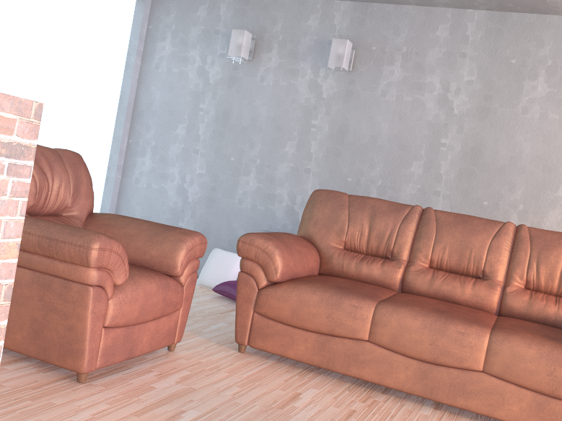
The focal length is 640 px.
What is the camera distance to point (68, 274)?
2.55 m

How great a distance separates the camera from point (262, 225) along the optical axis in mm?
5332

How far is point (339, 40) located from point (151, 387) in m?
3.19

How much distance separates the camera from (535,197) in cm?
454

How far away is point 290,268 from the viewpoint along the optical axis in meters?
3.50

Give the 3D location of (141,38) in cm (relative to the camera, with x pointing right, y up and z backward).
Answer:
(-125, 155, -577)

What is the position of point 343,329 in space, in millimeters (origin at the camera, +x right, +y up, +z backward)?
(314, -600, -3233)

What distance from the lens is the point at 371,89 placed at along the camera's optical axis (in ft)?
16.4

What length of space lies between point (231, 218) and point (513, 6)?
8.93 ft

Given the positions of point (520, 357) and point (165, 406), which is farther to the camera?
point (520, 357)

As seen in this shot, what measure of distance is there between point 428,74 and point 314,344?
8.21 feet

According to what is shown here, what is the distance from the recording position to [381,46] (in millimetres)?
4989

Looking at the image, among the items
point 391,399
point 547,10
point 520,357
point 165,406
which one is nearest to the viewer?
point 165,406

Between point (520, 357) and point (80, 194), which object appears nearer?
point (520, 357)

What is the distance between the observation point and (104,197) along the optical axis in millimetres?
5829

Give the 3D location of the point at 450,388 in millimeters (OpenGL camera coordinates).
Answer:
(807, -850, -3042)

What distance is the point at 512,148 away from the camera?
4610mm

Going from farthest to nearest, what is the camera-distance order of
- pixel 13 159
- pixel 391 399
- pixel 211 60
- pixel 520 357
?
pixel 211 60
pixel 391 399
pixel 520 357
pixel 13 159

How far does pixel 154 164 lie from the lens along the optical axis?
5742 millimetres

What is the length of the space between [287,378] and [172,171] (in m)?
2.93

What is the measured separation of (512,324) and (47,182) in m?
2.43

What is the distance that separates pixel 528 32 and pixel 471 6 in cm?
45

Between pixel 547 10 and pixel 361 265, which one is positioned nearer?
pixel 361 265
